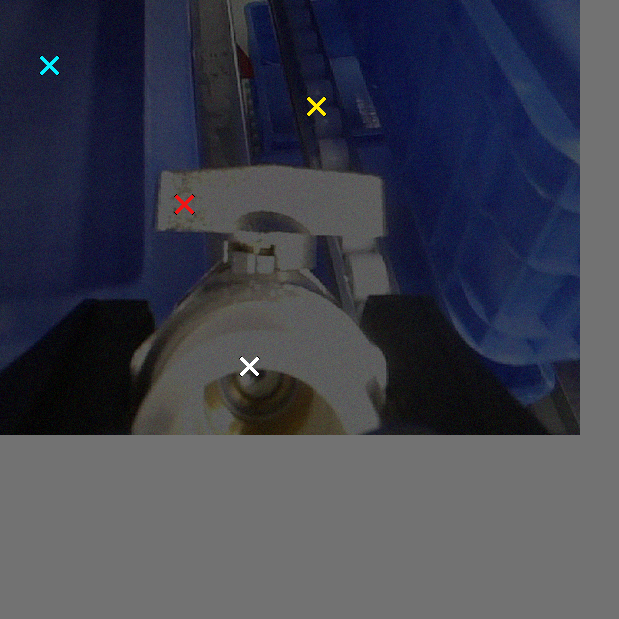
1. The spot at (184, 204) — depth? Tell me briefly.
Roughly 11.7 centimeters.
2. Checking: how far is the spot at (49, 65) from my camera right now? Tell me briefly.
Roughly 48.2 centimeters.
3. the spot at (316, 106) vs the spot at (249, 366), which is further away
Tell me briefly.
The spot at (316, 106) sits farther back.
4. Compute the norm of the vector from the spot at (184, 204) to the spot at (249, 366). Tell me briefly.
Close to 3.9 centimeters.
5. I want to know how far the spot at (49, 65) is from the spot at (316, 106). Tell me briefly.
~22.6 centimeters
